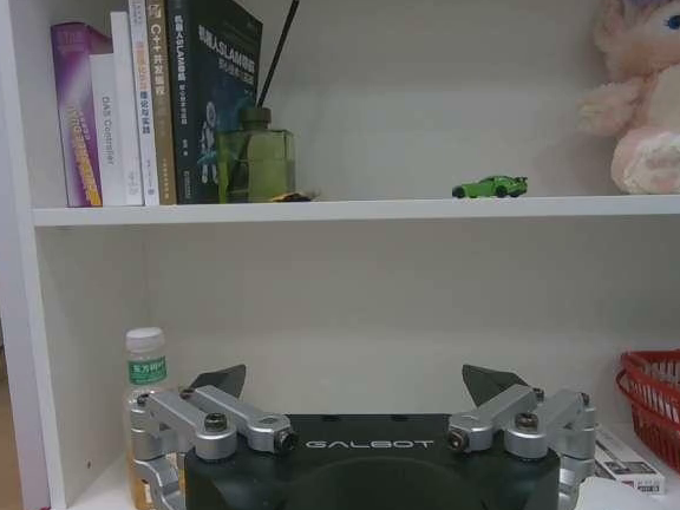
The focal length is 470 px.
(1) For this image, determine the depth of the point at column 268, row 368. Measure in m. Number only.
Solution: 0.730
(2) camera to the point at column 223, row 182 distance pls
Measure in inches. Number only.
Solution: 22.7
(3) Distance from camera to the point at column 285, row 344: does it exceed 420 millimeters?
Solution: Yes.
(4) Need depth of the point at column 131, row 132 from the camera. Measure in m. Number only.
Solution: 0.514
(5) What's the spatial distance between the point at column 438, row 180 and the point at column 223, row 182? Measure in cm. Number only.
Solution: 30.7
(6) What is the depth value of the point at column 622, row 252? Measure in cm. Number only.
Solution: 67.9
